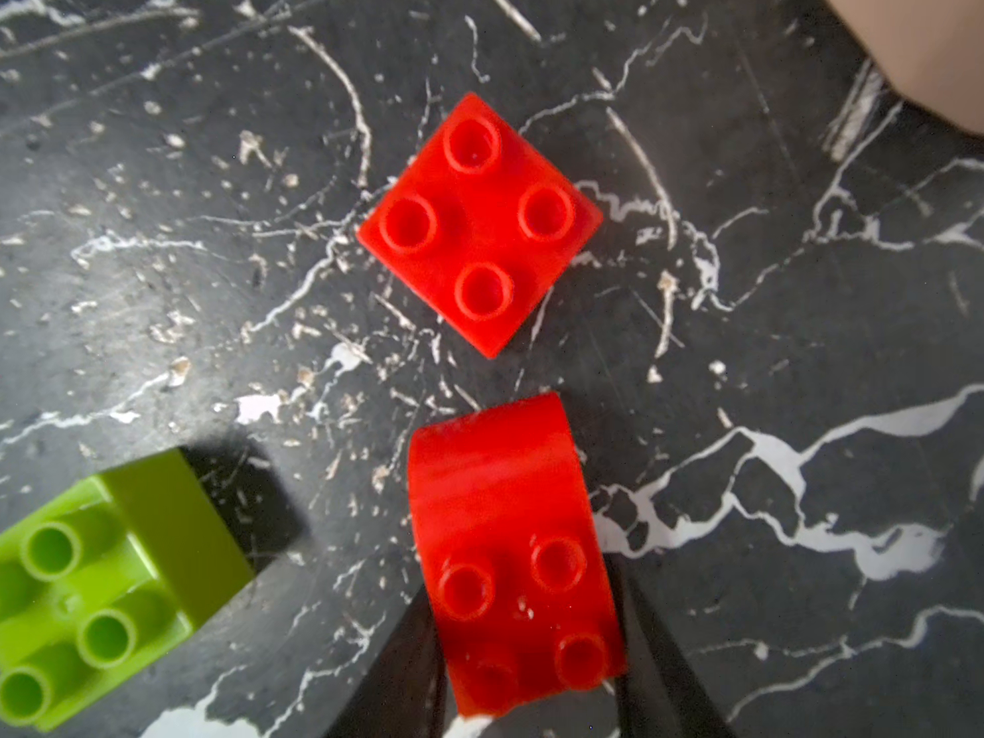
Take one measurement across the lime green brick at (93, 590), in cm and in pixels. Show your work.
True size ≈ 3.1 cm
Edges: (39, 509), (144, 667)
Apparent size = √((144 − 39)² + (667 − 509)²) = 190 px
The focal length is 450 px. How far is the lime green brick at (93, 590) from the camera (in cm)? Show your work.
Distance from the camera = focal length × true size / apparent size = 450 × 3.1 / 190 = 7.3 cm
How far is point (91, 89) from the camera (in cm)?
9.4
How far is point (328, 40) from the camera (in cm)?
9.6
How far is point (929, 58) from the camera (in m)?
0.09
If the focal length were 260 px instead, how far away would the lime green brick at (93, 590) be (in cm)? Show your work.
Distance from the camera = focal length × true size / apparent size = 260 × 3.1 / 190 = 4.2 cm
